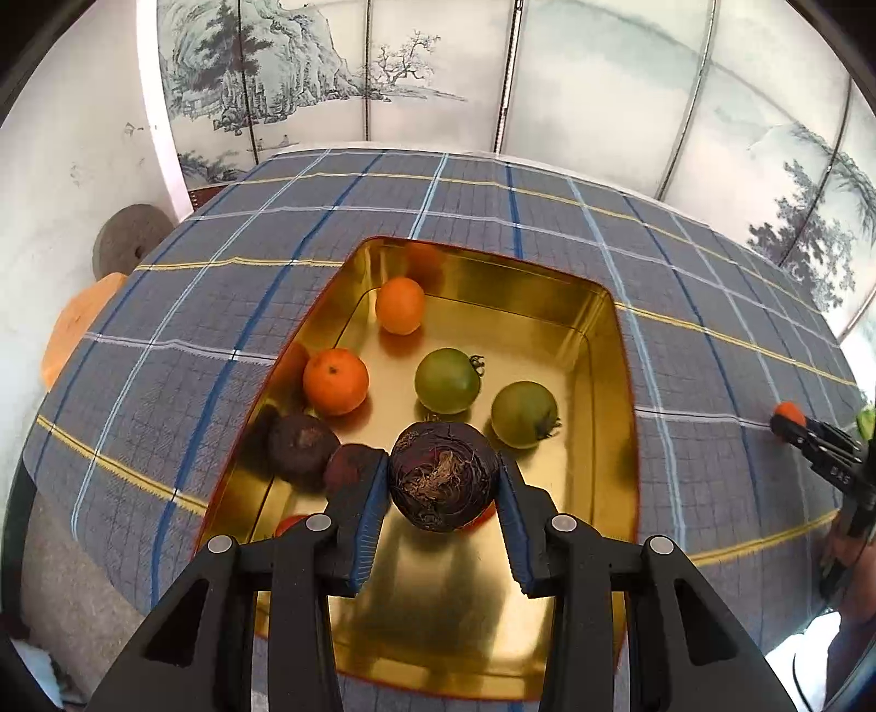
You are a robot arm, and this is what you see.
Which way should the dark brown round fruit near (302, 443) slide to reach the farther side edge of the photo, right or left?
Right

If your eyes travel down the frame, which of the dark purple fruit near (442, 465) or the orange fruit near (399, 305) is the final one they meet?
The dark purple fruit

If I exchange the positions of the dark brown round fruit near (302, 443) and the dark purple fruit near (442, 465), which way does the dark purple fruit near (442, 465) travel in this photo, right or left?
Left

Under the rule 'ignore the orange fruit near (399, 305) unless it is the farther of it and the dark purple fruit near (442, 465) from the lens', is the orange fruit near (399, 305) ignored?
No

